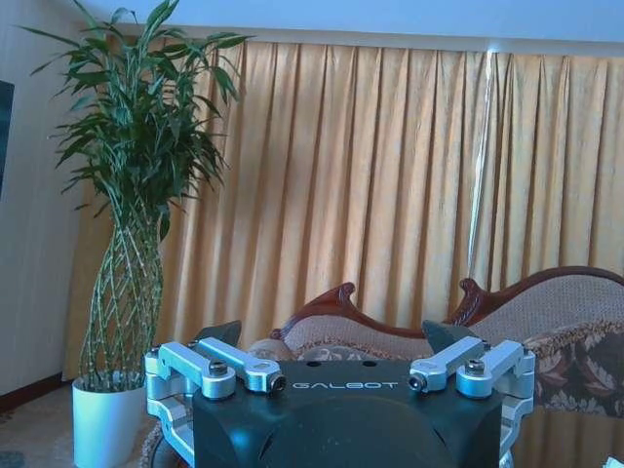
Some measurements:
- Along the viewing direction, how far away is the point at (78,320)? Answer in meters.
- Around 2.467 meters
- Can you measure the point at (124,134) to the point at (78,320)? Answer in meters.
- Around 1.449 meters
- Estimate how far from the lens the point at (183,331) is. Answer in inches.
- Around 94.6 inches
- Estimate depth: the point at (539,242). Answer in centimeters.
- Around 230.3 centimeters
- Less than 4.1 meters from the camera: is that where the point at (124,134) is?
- Yes
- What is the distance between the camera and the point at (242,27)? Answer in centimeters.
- Around 224.3 centimeters
